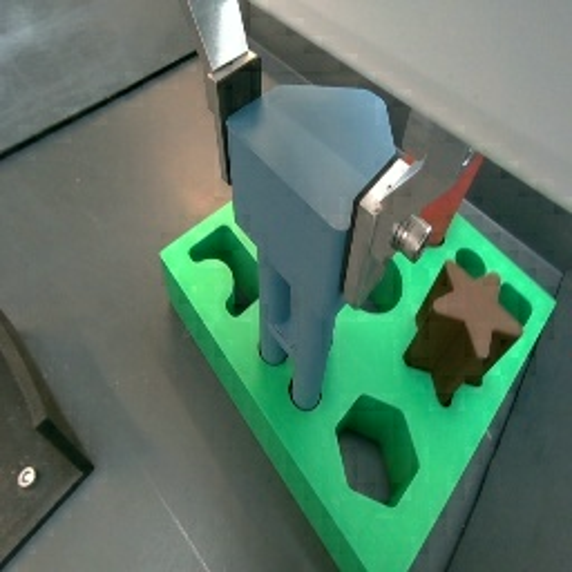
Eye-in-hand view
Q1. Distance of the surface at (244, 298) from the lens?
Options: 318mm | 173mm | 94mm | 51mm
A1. 318mm

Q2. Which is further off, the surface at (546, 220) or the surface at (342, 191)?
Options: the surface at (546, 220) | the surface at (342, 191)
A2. the surface at (546, 220)

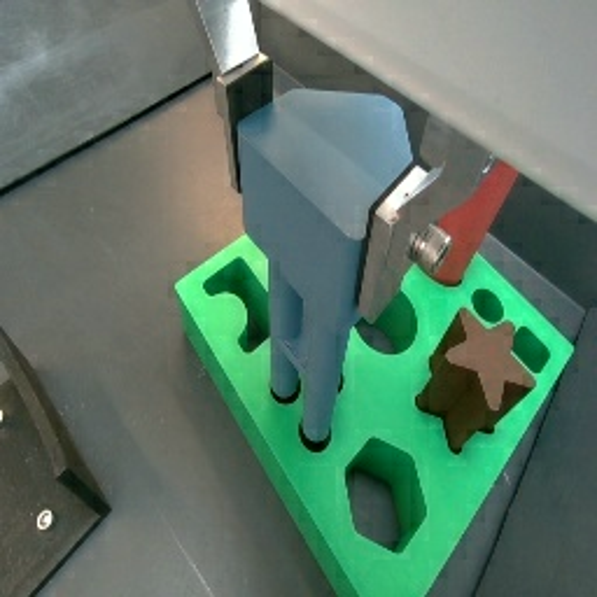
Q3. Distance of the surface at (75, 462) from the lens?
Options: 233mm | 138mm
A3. 233mm

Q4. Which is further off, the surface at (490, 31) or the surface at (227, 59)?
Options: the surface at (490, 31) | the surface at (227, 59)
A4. the surface at (227, 59)

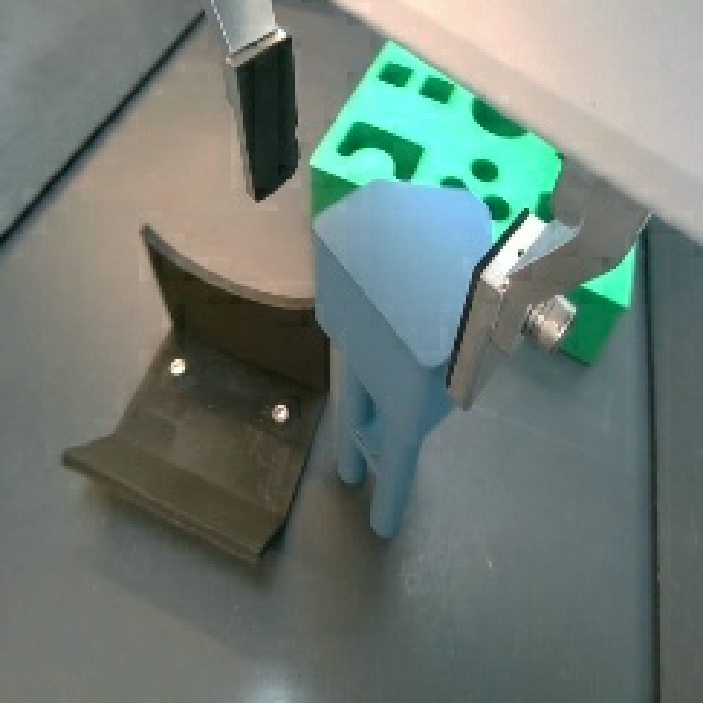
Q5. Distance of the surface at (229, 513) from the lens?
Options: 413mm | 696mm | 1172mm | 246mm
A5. 246mm

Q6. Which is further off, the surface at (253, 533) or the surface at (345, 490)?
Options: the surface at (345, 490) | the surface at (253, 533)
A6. the surface at (345, 490)

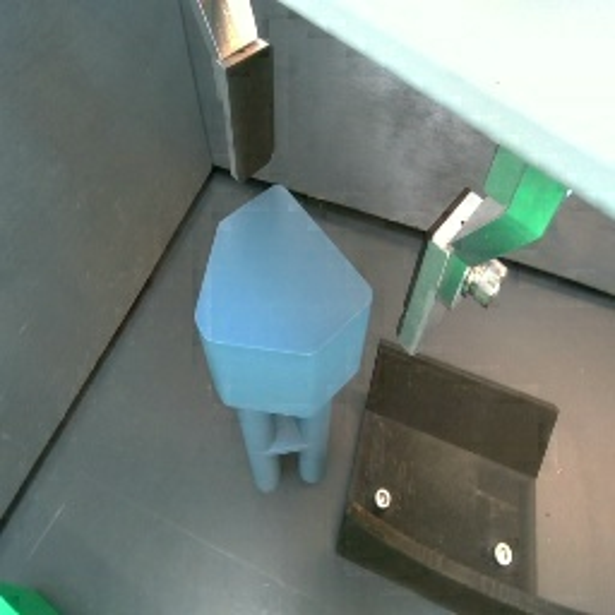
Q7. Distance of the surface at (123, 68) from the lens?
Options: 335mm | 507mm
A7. 335mm

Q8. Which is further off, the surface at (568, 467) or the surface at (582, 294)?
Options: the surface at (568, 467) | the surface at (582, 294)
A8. the surface at (582, 294)

